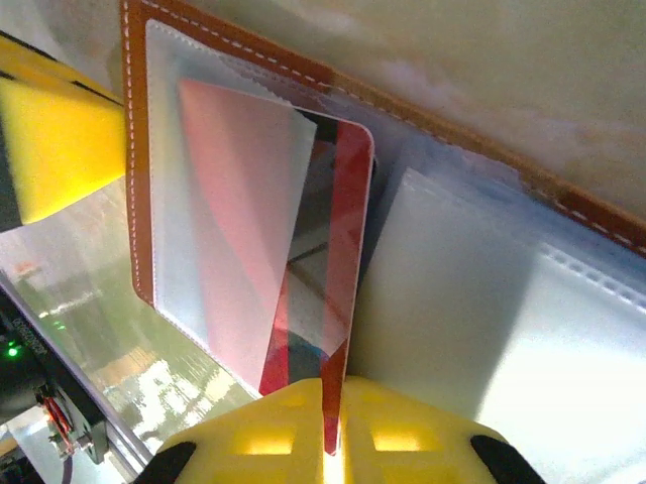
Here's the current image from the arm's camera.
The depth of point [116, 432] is 28.2cm.
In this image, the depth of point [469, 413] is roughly 8.5cm.
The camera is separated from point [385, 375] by 9.5cm.
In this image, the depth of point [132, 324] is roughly 18.7cm.
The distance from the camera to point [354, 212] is 7.6cm.
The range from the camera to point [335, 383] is 9.3cm.
